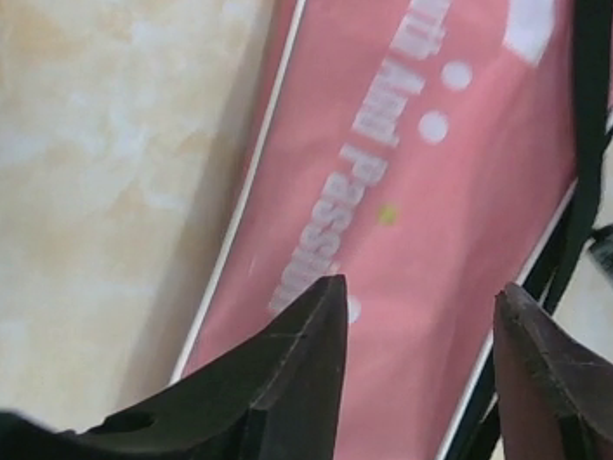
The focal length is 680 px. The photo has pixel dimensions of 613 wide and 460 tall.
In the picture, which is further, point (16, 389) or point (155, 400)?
point (16, 389)

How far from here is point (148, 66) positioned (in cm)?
25.9

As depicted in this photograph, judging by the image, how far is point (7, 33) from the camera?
238 mm

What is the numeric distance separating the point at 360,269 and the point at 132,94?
10.6 cm

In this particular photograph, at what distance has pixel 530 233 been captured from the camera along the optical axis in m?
0.285

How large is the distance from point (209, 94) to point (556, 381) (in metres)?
0.209

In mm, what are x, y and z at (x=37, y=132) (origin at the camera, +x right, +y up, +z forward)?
(-90, 33, 245)

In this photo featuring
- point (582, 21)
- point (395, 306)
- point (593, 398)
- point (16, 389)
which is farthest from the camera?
point (582, 21)

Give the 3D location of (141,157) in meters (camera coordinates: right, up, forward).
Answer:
(-0.060, 0.027, 0.261)

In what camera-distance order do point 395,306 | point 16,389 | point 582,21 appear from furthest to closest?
point 582,21, point 395,306, point 16,389

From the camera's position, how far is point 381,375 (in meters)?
0.273

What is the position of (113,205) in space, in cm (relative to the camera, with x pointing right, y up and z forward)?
(-6.8, 0.9, 25.8)

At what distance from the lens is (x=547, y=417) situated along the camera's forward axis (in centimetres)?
8.2

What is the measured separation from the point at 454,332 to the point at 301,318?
0.177 m

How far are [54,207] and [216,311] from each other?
6.6cm

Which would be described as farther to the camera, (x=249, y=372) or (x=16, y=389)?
(x=16, y=389)

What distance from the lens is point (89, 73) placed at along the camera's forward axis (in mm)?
250

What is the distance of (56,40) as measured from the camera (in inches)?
9.64

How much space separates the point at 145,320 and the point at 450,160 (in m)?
0.135

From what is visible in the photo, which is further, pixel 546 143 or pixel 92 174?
pixel 546 143

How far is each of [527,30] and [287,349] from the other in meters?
0.239

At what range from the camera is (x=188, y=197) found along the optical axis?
10.62 inches

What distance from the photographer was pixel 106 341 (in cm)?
26.1
